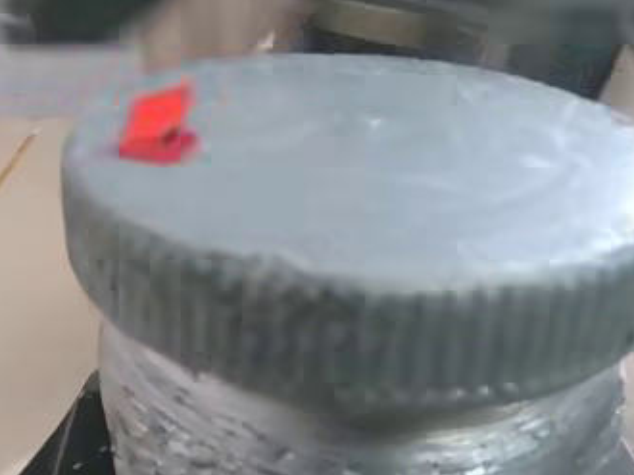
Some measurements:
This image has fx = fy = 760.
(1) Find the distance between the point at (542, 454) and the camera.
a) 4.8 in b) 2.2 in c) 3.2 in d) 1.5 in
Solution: b
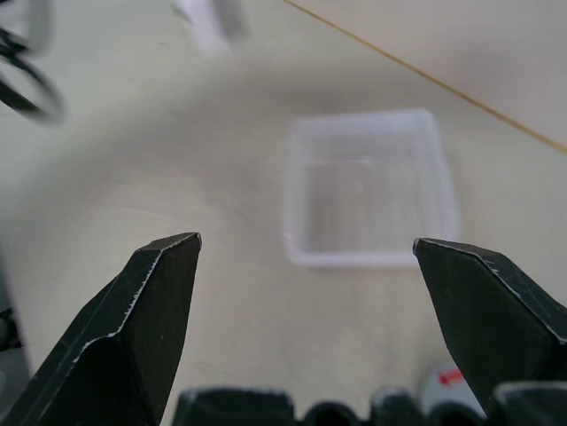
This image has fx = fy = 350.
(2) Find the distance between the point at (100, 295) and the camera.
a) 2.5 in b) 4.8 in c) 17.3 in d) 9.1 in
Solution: a
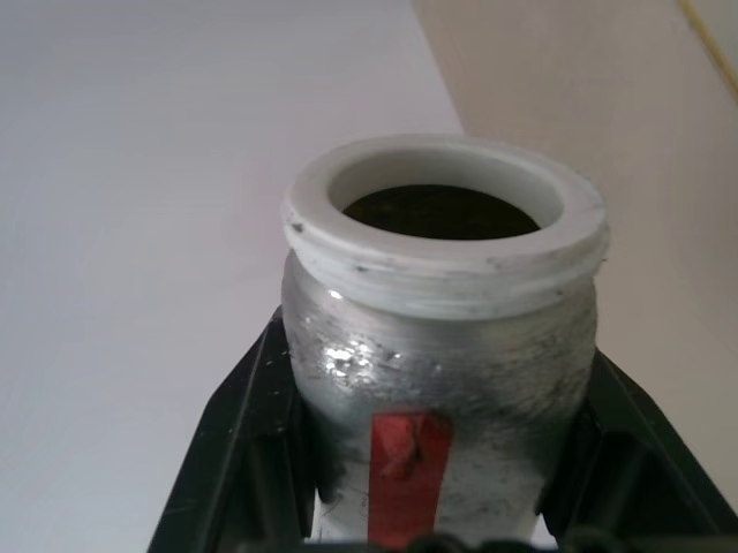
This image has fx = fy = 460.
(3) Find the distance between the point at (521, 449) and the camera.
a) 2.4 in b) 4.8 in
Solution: a
